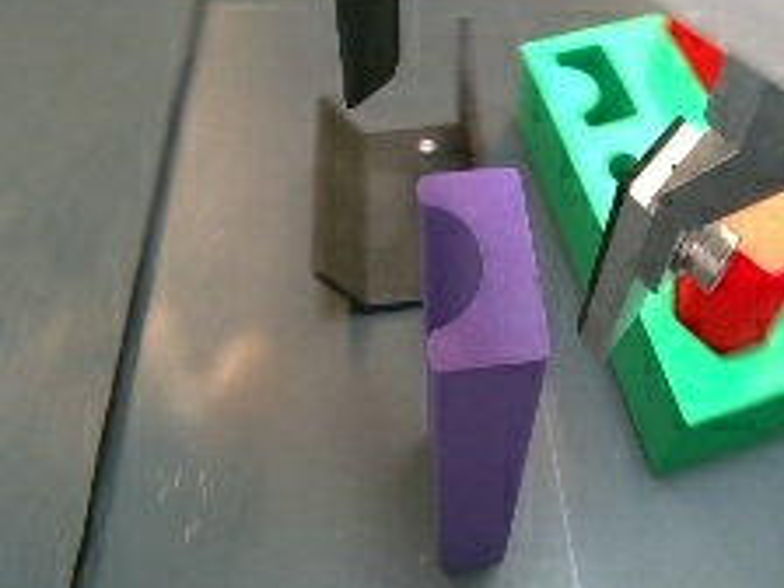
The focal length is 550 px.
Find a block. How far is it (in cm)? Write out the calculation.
Pixel: (484, 309)
Endpoints: (429, 371), (545, 366)
Apparent size = sqrt((545 - 429)**2 + (371 - 366)**2) = 116 px
True size ~ 3.4 cm
Depth = focal length * true size / apparent size = 550 * 3.4 / 116 = 16.1 cm
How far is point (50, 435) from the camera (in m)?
0.280
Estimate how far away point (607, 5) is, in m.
0.494
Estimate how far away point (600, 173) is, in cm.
33.0
